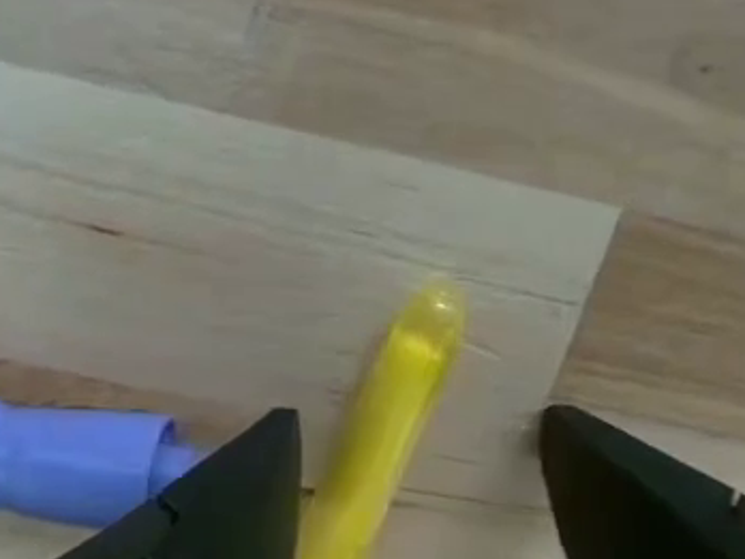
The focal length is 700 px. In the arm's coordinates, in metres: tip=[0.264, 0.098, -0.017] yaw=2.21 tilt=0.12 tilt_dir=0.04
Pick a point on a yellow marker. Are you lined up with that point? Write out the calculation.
Yellow marker: at (345, 510)
Going straight down, the gripper lands at: (432, 433)
Error right in the picture: about -0.012 m
Error up in the picture: about -0.008 m
Picture right, in the arm's axes = (cos(yaw), sin(yaw)) = (cos(2.21), sin(2.21)) = (-0.597, 0.803)
Picture up, in the arm's axes = (-sin(yaw), cos(yaw)) = (-0.803, -0.597)
Move = error right * picture right + error up * picture up = -0.012 * (-0.597, 0.803) + (-0.008) * (-0.803, -0.597) = (0.014, -0.005) m
Goal = tip + move = (0.264, 0.098) + (0.014, -0.005) = (0.278, 0.093) m
Length of the move = sqrt(0.014^2 + (-0.005)^2) = 0.015 m
Lined up (within 0.02 m)? 0.015 < 0.02, so yes
